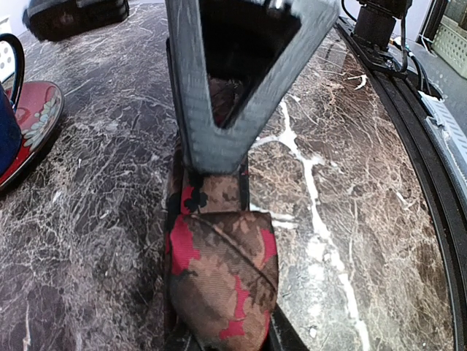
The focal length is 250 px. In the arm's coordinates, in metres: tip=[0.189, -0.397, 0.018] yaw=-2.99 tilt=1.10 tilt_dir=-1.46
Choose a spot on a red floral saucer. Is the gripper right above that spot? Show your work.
Red floral saucer: pixel (39, 109)
Going straight down, the gripper lands at: (233, 309)
Offset right in the image ≈ -0.171 m
Offset up in the image ≈ 0.143 m
Image right, in the arm's axes = (cos(yaw), sin(yaw)) = (cos(-2.99), sin(-2.99)) = (-0.989, -0.151)
Image up, in the arm's axes = (-sin(yaw), cos(yaw)) = (0.151, -0.989)
Move = offset right × image right + offset up × image up = -0.171 × (-0.989, -0.151) + 0.143 × (0.151, -0.989) = (0.191, -0.116) m
Target = tip + move = (0.189, -0.397) + (0.191, -0.116) = (0.380, -0.513) m
Length of the move = √(0.191² + (-0.116)²) = 0.223 m
Lined up (within 0.02 m)? 0.223 ≥ 0.02, so no
